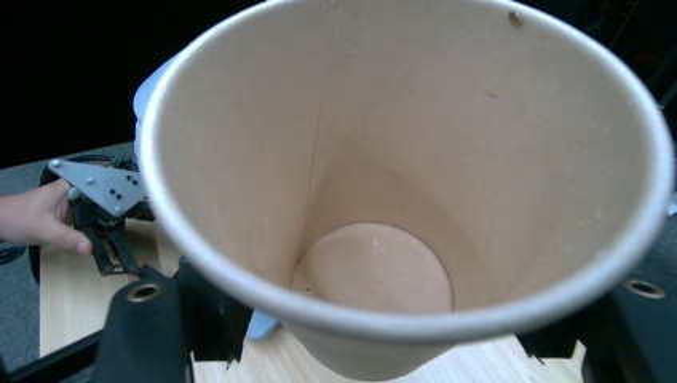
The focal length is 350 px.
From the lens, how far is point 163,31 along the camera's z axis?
1180 millimetres

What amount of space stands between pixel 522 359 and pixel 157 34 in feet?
4.448

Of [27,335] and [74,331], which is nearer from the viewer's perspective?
[74,331]

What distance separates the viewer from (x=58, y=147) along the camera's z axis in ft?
4.423

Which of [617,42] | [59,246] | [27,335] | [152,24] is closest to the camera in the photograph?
[59,246]

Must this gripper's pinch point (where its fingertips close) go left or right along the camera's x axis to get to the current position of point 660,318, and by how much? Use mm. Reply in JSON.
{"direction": "right", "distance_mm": 42}

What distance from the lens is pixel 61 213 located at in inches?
13.98

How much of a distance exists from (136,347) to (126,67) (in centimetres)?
145.0

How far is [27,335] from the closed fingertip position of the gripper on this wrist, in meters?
1.329

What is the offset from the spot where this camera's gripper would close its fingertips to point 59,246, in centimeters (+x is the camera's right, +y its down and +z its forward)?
(-29.1, 5.0, 23.8)

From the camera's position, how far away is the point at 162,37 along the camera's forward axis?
1192 millimetres

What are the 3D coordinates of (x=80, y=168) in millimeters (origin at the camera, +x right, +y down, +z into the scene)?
(-241, -21, 323)

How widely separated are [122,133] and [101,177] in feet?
4.188

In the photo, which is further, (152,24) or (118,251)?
(152,24)

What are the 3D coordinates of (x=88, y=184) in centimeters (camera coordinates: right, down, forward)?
(-23.5, -0.7, 32.5)

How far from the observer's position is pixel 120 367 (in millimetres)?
49

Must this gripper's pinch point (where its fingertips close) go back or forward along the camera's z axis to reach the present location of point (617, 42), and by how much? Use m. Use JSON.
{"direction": "forward", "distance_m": 1.542}

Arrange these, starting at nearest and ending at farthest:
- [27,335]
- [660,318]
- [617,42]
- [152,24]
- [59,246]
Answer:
[660,318]
[59,246]
[27,335]
[152,24]
[617,42]

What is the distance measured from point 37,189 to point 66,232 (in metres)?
0.060

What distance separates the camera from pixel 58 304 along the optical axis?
38.4 cm

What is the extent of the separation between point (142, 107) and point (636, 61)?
2.035 metres

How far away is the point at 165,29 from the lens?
3.858ft

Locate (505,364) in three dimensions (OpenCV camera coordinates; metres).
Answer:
(0.170, 0.176, 0.350)

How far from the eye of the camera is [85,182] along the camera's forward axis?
323mm

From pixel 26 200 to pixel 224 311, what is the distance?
16.21 inches

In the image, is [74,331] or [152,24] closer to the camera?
[74,331]

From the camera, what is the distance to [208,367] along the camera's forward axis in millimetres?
342
